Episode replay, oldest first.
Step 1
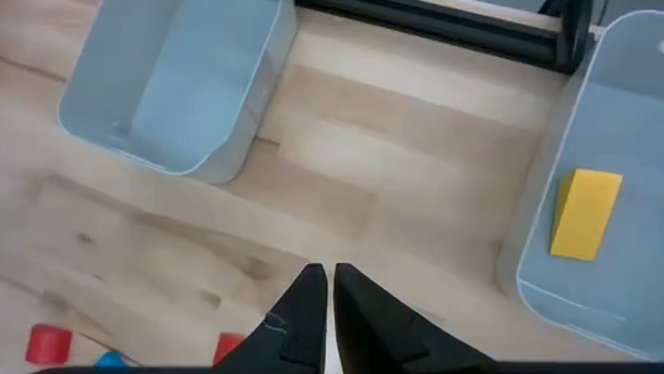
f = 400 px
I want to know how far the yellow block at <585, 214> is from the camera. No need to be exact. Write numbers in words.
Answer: eleven inches
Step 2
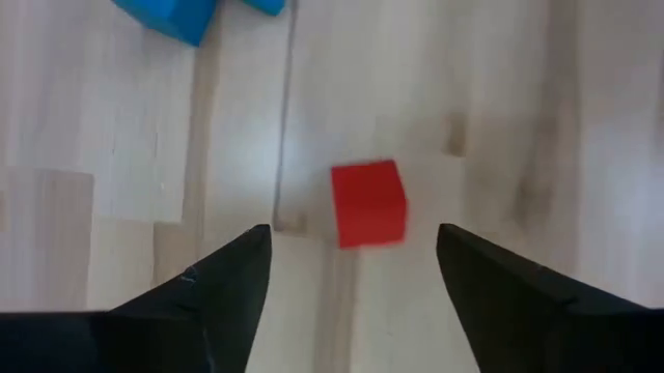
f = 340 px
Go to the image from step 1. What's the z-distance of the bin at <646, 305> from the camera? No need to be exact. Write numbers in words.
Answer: eleven inches
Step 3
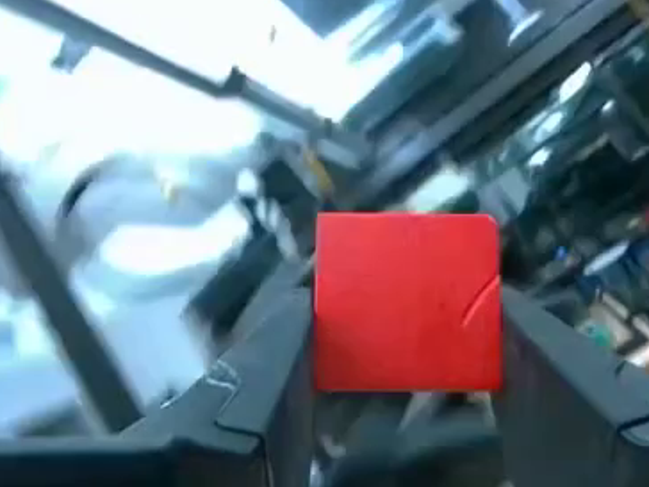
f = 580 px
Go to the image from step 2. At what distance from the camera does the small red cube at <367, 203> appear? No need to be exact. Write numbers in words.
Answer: six inches
